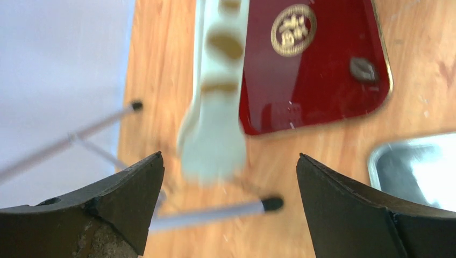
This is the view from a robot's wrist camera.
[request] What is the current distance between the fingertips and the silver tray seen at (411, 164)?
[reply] It's 16.8cm.
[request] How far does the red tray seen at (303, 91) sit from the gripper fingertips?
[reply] 15.1cm away.
